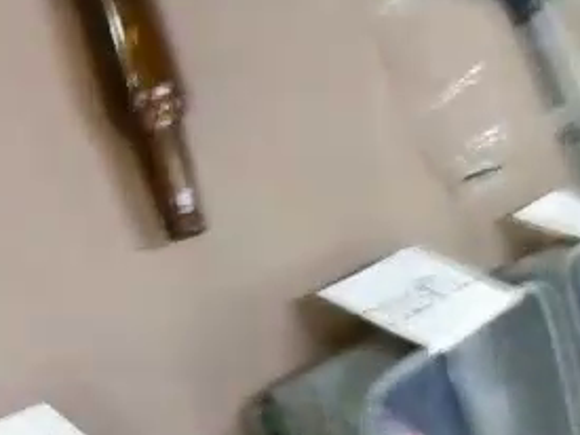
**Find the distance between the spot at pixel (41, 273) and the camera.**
The depth is 16.4 in.

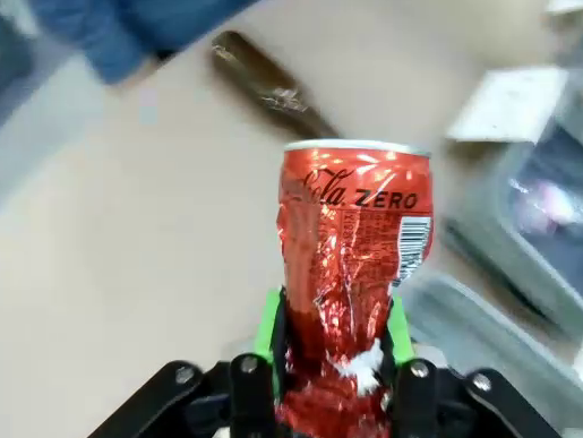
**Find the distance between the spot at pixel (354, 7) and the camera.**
The depth is 19.4 in.

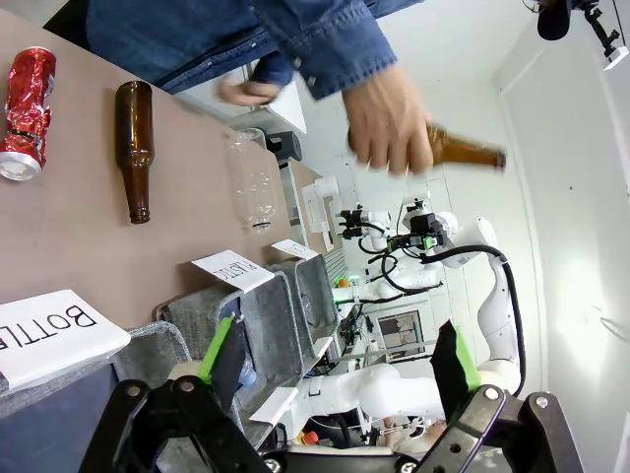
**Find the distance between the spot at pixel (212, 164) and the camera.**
The depth is 27.1 in.

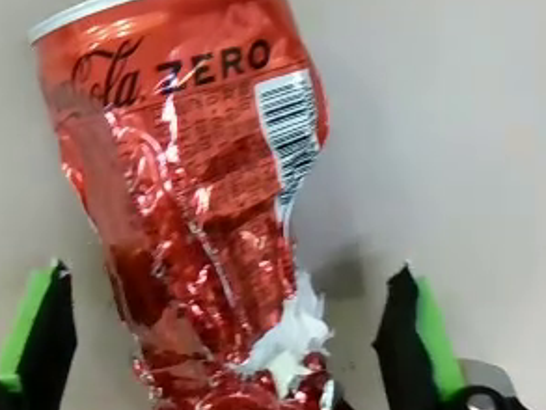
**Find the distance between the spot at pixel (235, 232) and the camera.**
The depth is 4.6 in.

